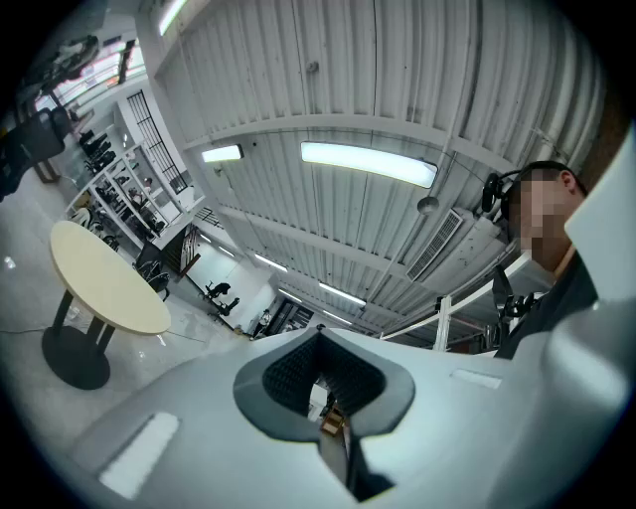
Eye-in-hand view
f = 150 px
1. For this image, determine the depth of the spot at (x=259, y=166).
85.3 inches
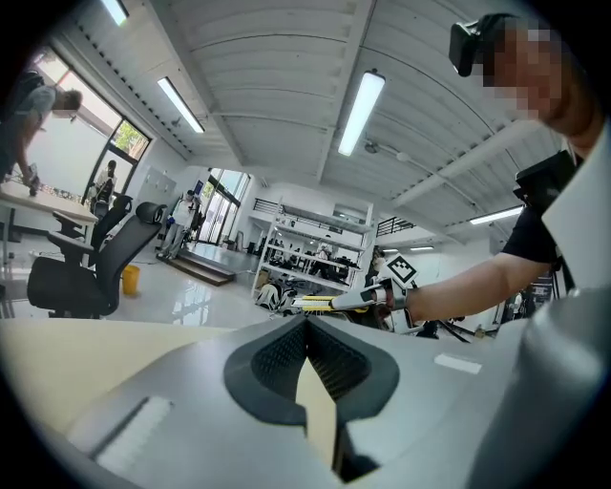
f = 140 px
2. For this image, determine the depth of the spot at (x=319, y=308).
10.6 inches
